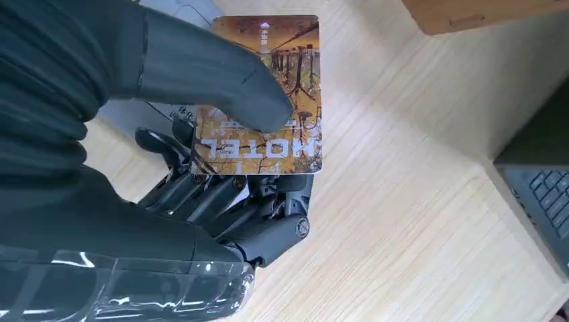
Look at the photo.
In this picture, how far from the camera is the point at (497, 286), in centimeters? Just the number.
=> 34.1
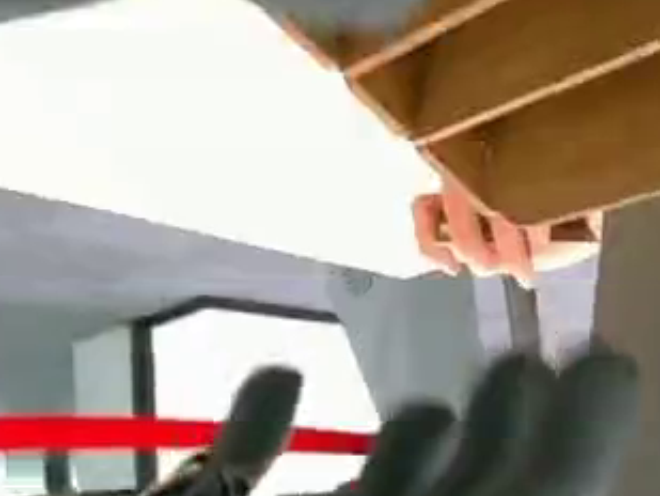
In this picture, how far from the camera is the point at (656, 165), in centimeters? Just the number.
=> 20.5
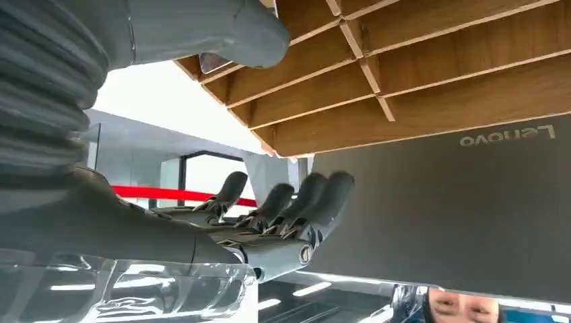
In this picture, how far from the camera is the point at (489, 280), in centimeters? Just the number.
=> 18.7
